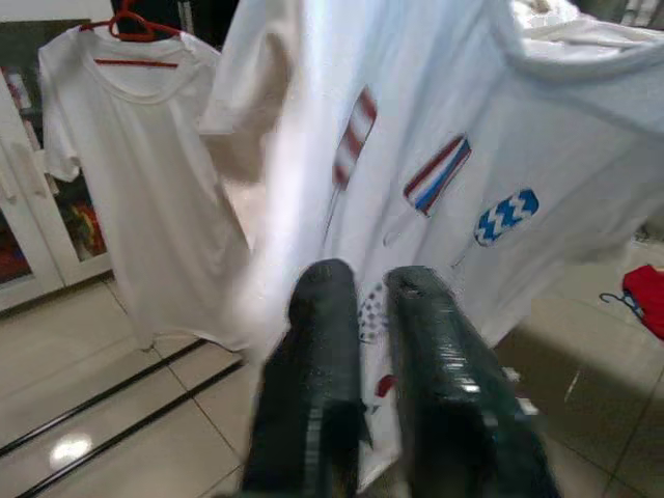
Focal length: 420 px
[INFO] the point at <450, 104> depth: 0.250 m
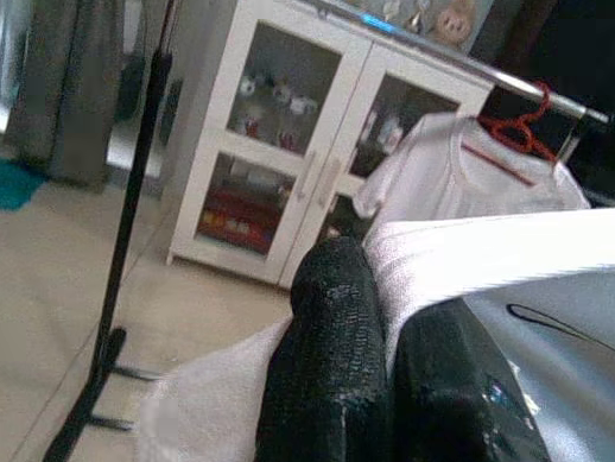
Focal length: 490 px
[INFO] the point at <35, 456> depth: 0.896 m
